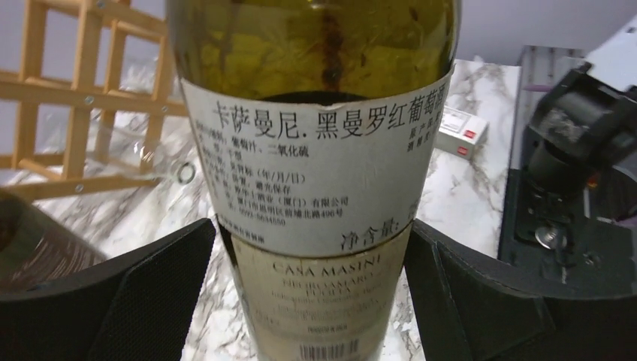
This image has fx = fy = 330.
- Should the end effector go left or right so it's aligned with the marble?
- Left.
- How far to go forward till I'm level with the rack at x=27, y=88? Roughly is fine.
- 0.19 m.
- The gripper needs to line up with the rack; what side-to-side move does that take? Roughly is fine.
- Left: 0.27 m.
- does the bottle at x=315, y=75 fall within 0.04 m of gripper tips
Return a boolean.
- False
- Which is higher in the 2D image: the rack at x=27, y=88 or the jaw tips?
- The rack at x=27, y=88.
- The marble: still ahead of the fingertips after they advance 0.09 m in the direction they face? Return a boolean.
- True
